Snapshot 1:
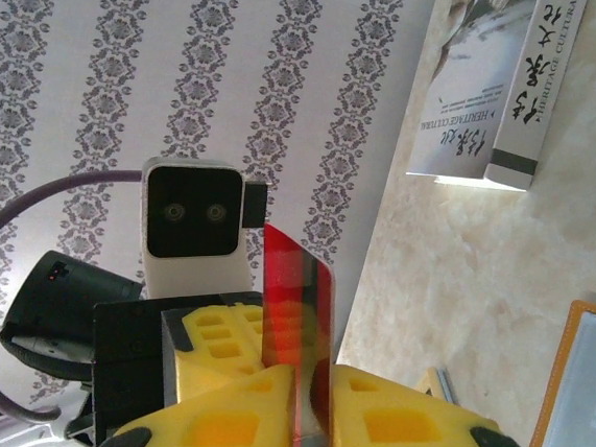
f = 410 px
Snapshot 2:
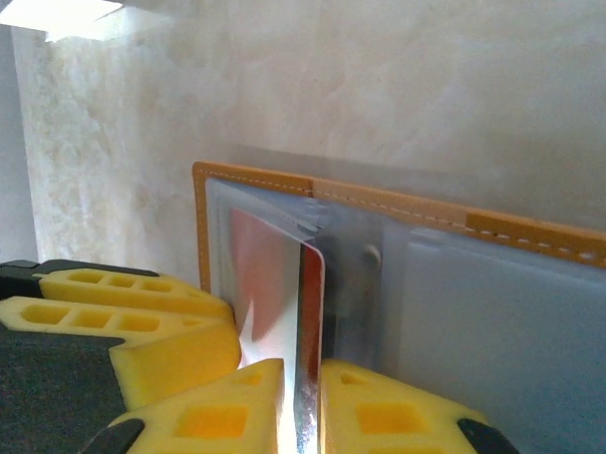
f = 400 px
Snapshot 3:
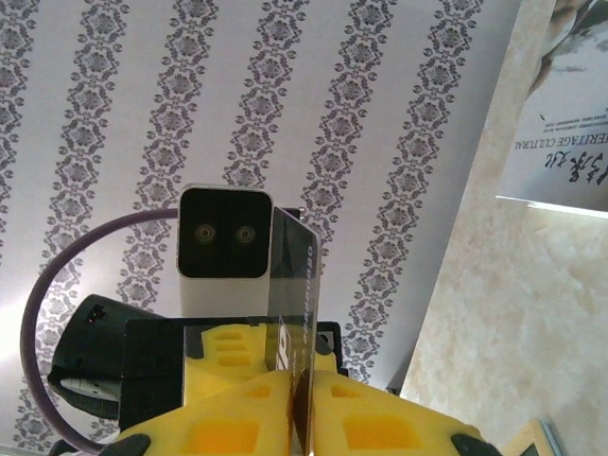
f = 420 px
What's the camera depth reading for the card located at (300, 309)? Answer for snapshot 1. 0.084m
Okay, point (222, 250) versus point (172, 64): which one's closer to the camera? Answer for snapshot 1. point (222, 250)
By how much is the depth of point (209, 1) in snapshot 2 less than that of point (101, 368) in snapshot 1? 0.026m
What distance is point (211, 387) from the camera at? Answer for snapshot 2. 0.075m
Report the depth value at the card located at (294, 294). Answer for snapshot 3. 0.102m
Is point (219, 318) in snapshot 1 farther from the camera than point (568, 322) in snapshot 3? no
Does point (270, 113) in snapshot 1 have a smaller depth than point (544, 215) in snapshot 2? no
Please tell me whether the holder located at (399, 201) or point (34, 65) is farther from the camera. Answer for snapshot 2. point (34, 65)
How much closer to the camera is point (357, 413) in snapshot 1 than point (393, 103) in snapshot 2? 0.023m
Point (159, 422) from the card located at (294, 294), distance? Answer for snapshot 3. 0.044m
